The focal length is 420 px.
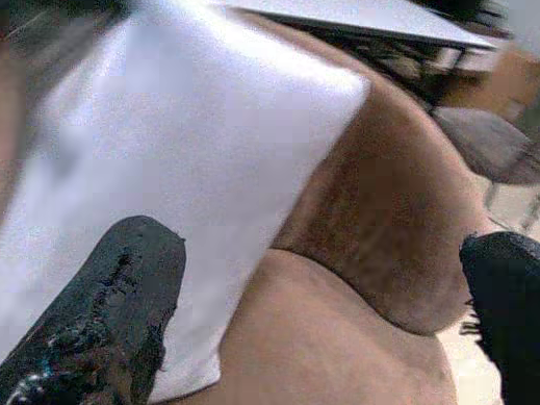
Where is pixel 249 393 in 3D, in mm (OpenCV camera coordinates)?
(-26, 238, 528)

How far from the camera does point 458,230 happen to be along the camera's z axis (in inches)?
24.75

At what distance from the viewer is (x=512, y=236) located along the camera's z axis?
0.086m

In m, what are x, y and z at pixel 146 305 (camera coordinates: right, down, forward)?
(-0.021, 0.018, 0.074)

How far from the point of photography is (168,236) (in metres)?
0.096

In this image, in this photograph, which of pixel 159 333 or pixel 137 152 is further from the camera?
pixel 137 152

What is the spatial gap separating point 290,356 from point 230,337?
0.087 m

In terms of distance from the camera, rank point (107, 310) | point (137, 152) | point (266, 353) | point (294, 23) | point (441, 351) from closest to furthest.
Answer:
point (107, 310) → point (137, 152) → point (266, 353) → point (441, 351) → point (294, 23)

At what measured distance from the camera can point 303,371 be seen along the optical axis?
0.571 meters

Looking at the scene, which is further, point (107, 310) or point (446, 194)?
point (446, 194)

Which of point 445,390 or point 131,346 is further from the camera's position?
point 445,390

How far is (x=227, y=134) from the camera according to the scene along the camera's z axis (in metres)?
0.329

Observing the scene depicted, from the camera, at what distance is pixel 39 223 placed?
31.9cm

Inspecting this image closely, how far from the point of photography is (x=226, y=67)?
0.310 m

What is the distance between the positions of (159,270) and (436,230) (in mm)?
617

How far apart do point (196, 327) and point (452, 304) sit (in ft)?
1.403

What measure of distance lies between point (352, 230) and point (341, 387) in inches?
10.15

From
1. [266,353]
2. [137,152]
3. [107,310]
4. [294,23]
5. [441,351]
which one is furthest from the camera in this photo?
[294,23]

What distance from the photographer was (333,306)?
0.702 m

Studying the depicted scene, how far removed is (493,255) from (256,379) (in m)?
0.509

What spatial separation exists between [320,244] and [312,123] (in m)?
0.424

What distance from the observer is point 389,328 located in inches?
27.70

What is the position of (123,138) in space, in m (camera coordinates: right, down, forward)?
(-0.104, -0.045, 0.307)
